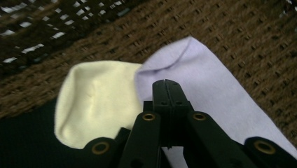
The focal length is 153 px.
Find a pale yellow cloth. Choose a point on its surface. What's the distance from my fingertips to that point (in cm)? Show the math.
Where the fingertips would meet: pixel (161, 93), depth ≈ 11.4 cm
Pale yellow cloth: pixel (94, 101), depth ≈ 12.9 cm
Forward = object depth - fingertip depth = 12.9 - 11.4 = 1.5 cm
Right of the fingertips ≈ -5.5 cm
Down from the fingertips ≈ 0.8 cm
Straight-line distance = √(forward² + right² + down²) = √(1.5² + (-5.5)² + 0.8²) = 5.8 cm
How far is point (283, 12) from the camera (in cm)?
16.6
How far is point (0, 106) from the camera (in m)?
0.14
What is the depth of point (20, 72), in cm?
14.7
